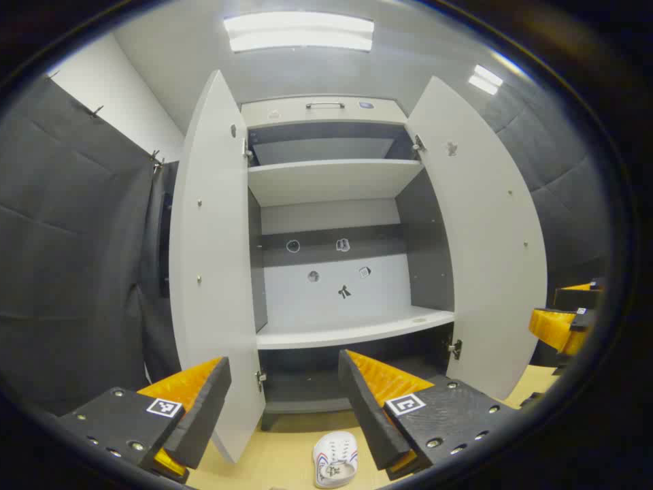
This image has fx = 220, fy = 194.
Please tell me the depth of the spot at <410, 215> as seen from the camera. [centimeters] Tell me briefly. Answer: Estimated at 70.3 centimetres.
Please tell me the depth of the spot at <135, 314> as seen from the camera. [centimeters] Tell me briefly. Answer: Estimated at 60.7 centimetres.
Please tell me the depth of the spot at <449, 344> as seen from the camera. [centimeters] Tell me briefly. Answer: Estimated at 46.4 centimetres.
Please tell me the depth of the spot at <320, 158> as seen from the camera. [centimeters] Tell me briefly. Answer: Estimated at 77.4 centimetres.
